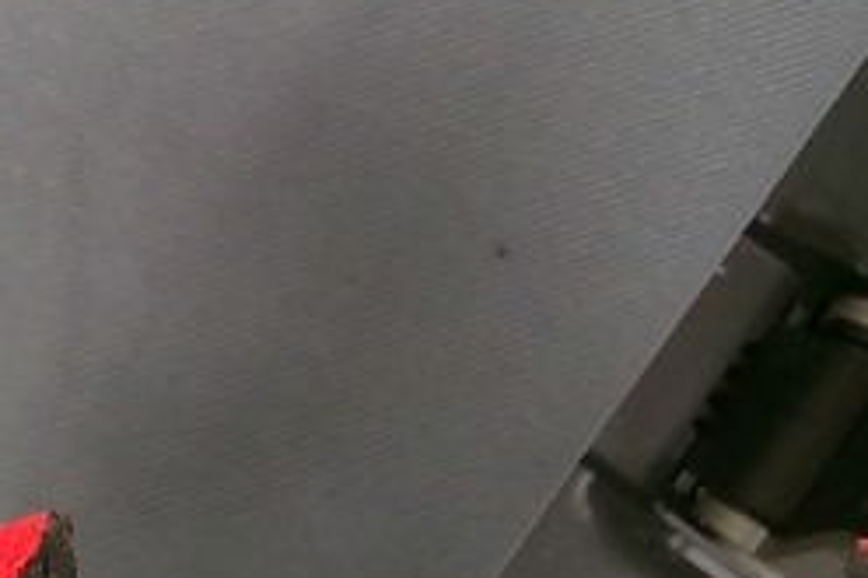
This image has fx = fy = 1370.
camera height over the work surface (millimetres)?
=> 164 millimetres.
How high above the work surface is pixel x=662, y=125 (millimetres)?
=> 0 millimetres.
